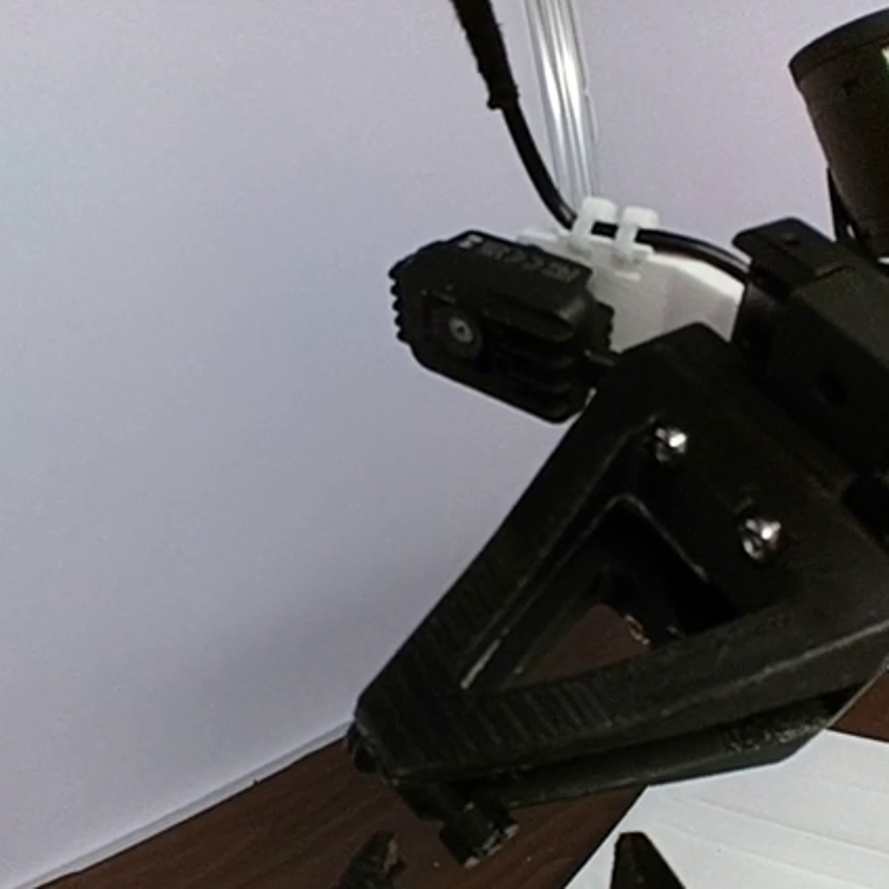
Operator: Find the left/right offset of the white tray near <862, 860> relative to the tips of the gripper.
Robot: 0.205 meters to the right
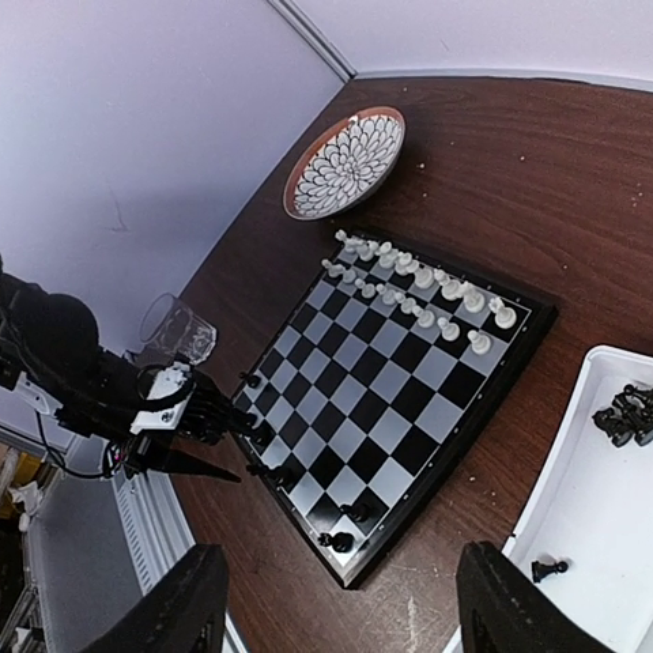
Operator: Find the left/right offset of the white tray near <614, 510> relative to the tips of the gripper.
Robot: 0.180 meters to the right
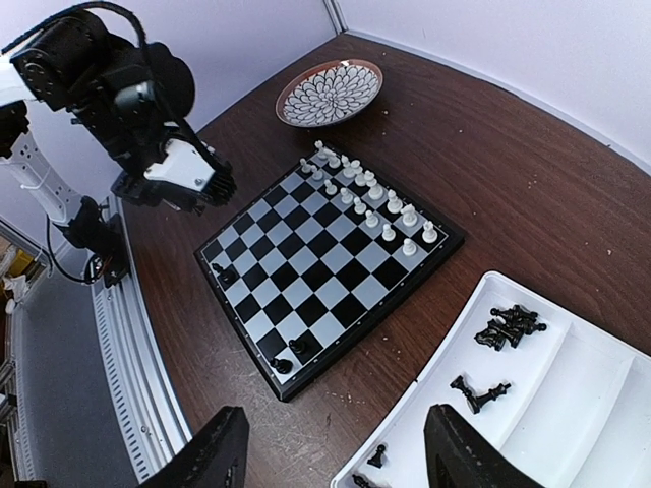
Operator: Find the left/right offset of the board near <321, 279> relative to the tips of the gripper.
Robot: 0.013 meters to the left
